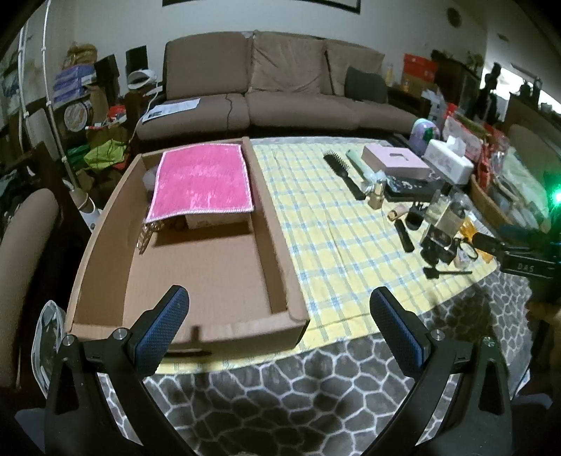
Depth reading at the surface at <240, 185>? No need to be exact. 0.30 m.
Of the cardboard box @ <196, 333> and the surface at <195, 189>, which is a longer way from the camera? The surface at <195, 189> is deeper.
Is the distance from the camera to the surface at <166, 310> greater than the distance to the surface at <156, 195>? no
